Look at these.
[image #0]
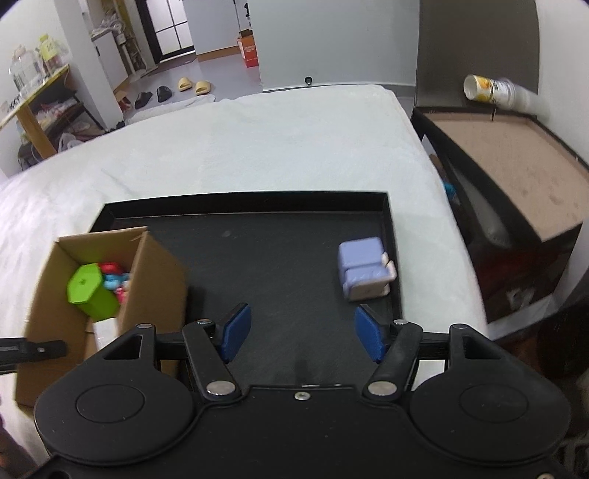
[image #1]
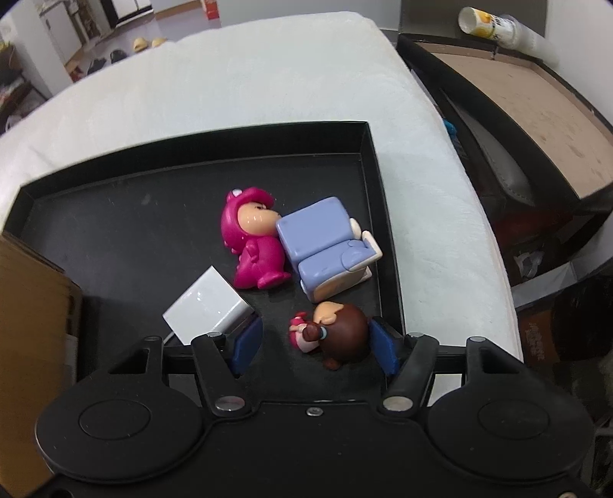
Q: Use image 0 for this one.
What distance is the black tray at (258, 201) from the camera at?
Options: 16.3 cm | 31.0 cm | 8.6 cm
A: 31.0 cm
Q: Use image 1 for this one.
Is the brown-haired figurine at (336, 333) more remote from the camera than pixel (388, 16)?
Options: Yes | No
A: No
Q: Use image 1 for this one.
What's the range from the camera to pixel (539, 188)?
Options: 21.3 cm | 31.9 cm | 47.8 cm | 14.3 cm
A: 21.3 cm
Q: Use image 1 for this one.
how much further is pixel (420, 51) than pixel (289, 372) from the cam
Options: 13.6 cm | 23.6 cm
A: 13.6 cm
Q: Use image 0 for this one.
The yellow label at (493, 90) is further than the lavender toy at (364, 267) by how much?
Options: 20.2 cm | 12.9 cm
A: 20.2 cm
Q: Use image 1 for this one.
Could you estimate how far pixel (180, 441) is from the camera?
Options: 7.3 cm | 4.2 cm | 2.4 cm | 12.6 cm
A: 4.2 cm
